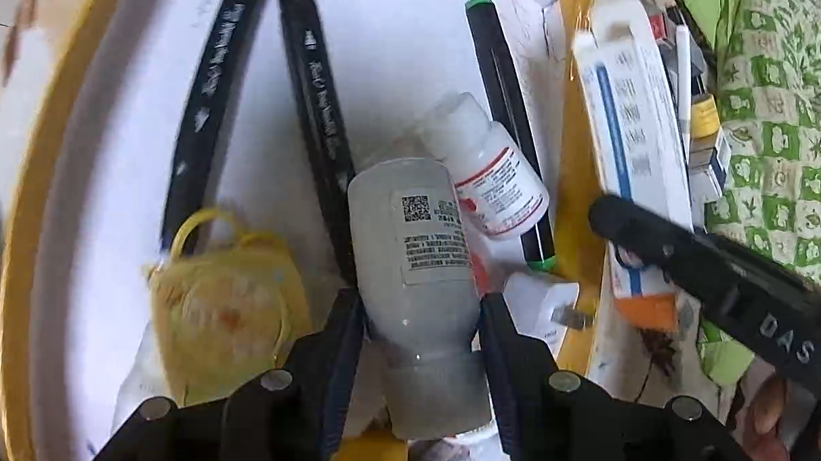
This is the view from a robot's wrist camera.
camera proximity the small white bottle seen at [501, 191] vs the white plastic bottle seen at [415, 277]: the white plastic bottle
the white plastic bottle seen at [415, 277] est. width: 0.030 meters
